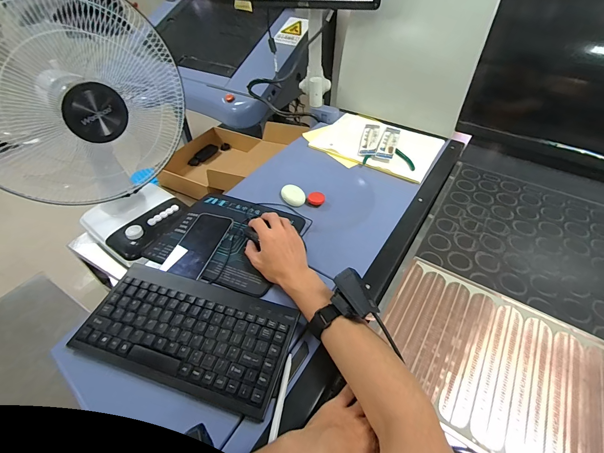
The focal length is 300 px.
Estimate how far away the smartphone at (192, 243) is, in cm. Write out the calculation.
Edge pixels: (214, 215), (178, 275)
True size parallel to the image plane ≈ 13.0 cm
Size in pixels = √((214 - 178)² + (275 - 215)²) = 70 px
Depth = focal length × true size / size in pixels = 300 × 13.0 / 70 = 55.7 cm
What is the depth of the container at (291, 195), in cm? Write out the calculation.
Edge pixels: (280, 195), (305, 195)
True size parallel to the image plane ≈ 6.0 cm
Size in pixels = 305 - 280 = 25 px
Depth = focal length × true size / size in pixels = 300 × 6.0 / 25 = 72.0 cm
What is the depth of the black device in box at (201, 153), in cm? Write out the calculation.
Edge pixels: (189, 165), (217, 145)
True size parallel to the image plane ≈ 14.9 cm
Size in pixels = √((217 - 189)² + (165 - 145)²) = 34 px
Depth = focal length × true size / size in pixels = 300 × 14.9 / 34 = 131.5 cm
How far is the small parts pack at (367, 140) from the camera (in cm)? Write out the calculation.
Edge pixels: (373, 124), (366, 155)
True size parallel to the image plane ≈ 8.9 cm
Size in pixels = √((373 - 366)² + (155 - 124)²) = 32 px
Depth = focal length × true size / size in pixels = 300 × 8.9 / 32 = 83.4 cm
